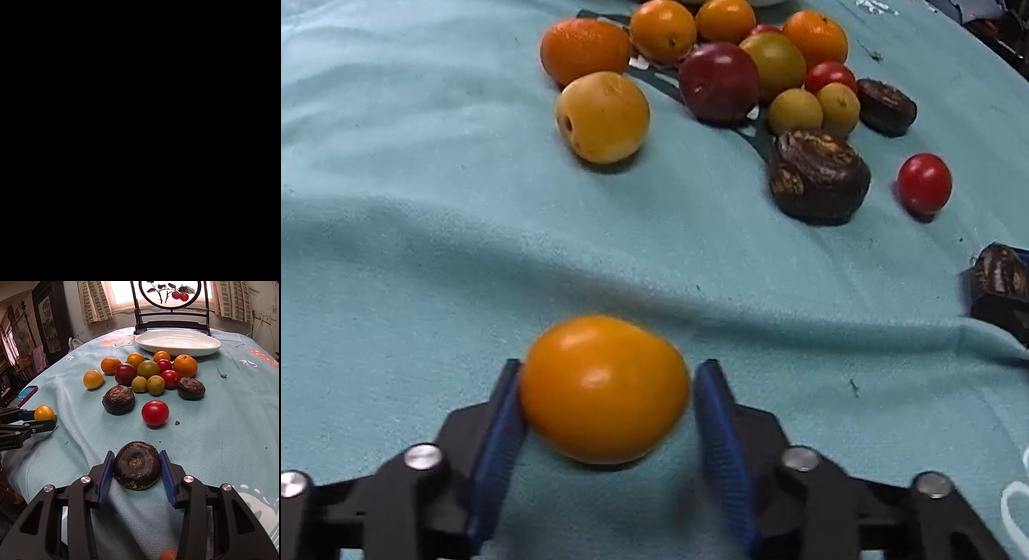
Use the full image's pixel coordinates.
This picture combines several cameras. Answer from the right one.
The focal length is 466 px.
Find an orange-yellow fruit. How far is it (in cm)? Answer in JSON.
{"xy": [605, 388], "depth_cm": 9.5}
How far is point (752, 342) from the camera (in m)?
0.13
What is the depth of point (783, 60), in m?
0.21
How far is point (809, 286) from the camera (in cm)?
15.6
